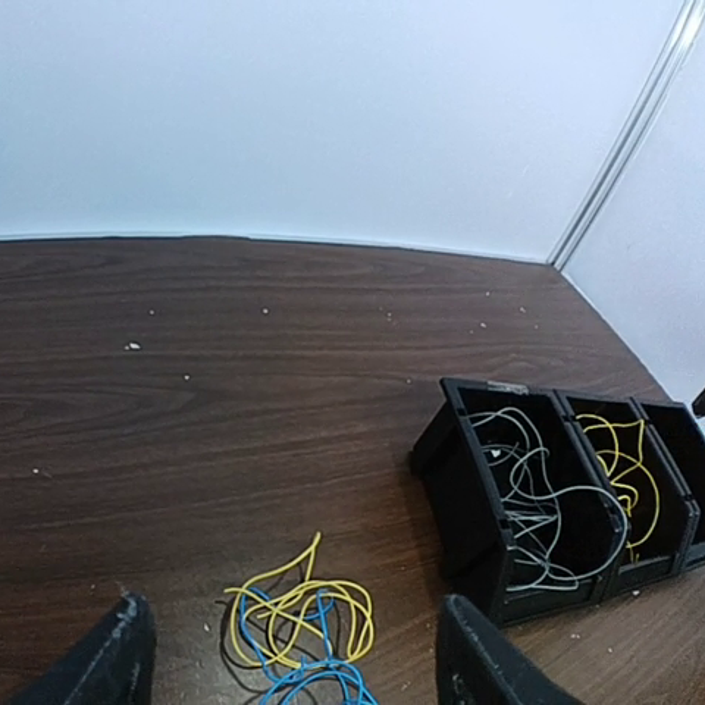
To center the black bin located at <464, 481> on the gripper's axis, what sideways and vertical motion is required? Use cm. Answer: 11.7 right; 11.7 down
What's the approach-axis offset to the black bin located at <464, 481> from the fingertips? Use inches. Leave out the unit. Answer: 7.8
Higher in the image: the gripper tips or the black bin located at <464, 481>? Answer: the black bin located at <464, 481>
